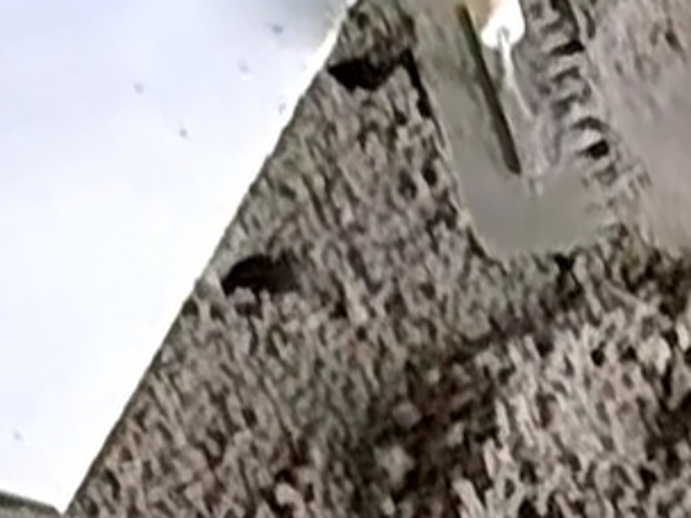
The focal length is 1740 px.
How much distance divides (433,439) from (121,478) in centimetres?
17.6

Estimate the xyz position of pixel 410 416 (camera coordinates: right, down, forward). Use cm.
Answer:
(3.7, 9.1, 99.9)

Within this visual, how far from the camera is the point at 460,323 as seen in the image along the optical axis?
41.75 inches

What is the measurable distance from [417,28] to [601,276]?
278 mm

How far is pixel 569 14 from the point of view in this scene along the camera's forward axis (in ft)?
4.073

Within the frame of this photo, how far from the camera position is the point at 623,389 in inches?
39.83

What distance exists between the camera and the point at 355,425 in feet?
3.297

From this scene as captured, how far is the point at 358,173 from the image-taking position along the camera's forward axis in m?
1.147

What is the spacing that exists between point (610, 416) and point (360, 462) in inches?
5.78

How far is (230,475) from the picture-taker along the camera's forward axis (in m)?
1.001

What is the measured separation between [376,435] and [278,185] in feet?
0.707

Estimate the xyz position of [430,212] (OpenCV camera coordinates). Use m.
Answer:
(0.055, -0.030, 1.131)

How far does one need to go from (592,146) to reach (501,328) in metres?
0.173

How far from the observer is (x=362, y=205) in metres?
1.124

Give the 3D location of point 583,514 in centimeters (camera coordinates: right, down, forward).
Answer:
(12.8, 13.8, 92.5)

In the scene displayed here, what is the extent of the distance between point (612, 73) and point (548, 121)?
8.7cm

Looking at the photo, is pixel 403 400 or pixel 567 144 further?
pixel 567 144

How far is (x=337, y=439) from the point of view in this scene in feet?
3.285

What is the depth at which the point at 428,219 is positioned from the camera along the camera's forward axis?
44.48 inches
